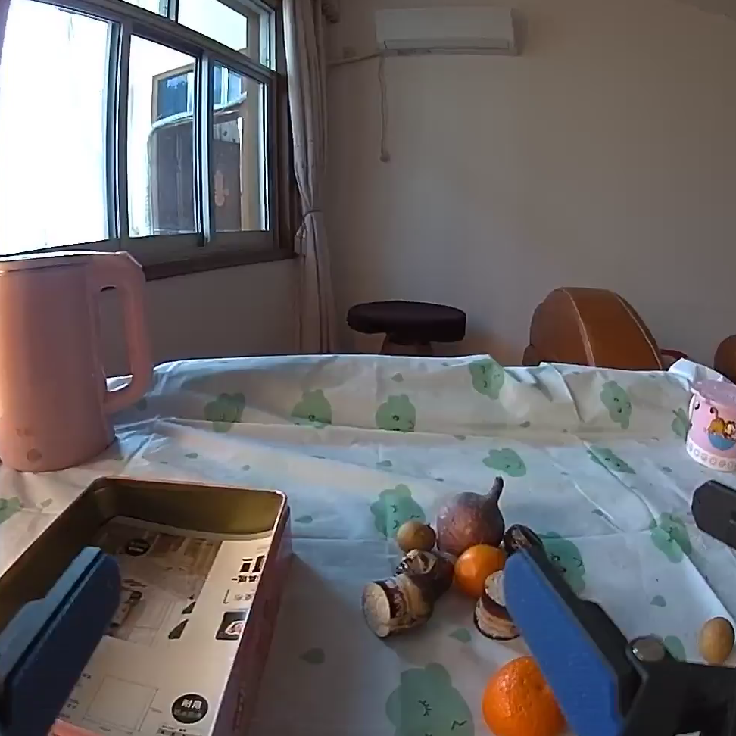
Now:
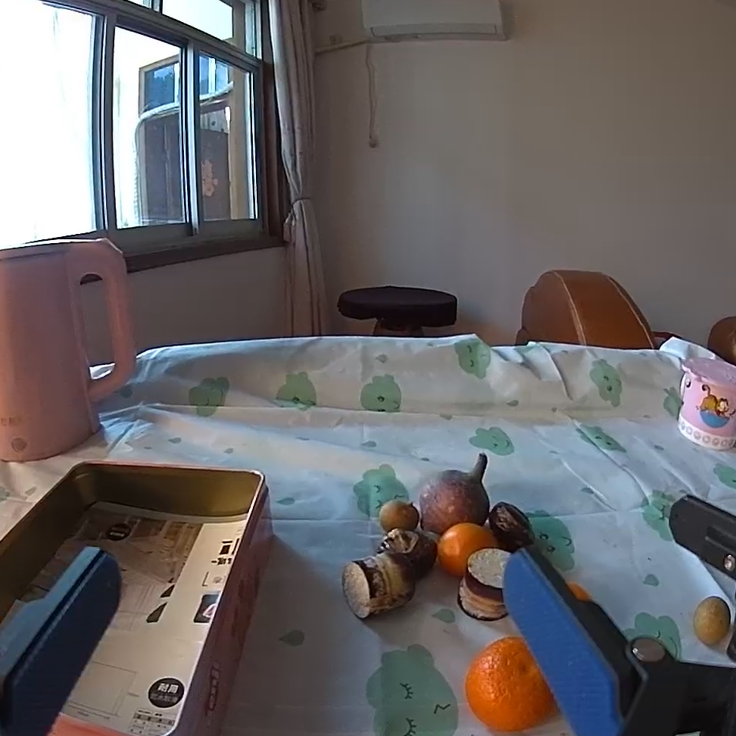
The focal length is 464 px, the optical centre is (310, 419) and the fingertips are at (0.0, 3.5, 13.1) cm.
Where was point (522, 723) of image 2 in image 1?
out of view
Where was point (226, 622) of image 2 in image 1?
[252, 641]
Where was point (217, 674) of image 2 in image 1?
[244, 692]
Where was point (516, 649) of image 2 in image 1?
[531, 668]
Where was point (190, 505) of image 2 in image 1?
[209, 522]
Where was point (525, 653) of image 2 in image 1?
[538, 672]
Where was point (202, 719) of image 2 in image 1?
out of view
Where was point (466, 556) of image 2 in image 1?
[483, 577]
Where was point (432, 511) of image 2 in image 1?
[449, 533]
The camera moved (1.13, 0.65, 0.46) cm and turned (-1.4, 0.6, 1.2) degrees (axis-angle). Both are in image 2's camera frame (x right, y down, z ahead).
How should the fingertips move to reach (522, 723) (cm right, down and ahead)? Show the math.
In image 1: out of view, so can't triangulate
Depth ≈ 15.1 cm
Right of the camera ≈ 9.1 cm
Down from the camera ≈ 13.0 cm
Offset = (right, down, depth) - fingertips = (9.1, 13.0, 15.1) - (0.0, 3.5, 13.1) = (9.1, 9.5, 2.0) cm
Would the fingertips close on that exact spot? no
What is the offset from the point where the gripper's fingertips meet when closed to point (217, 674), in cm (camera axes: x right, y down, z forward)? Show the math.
In image 1: (244, 692)
Lens distortion: too large to triangulate
Depth ≈ 17.9 cm
Right of the camera ≈ -4.1 cm
Down from the camera ≈ 11.2 cm
Offset = (right, down, depth) - fingertips = (-4.1, 11.2, 17.9) - (0.0, 3.5, 13.1) = (-4.1, 7.7, 4.8) cm
Would the fingertips close on that exact spot? no
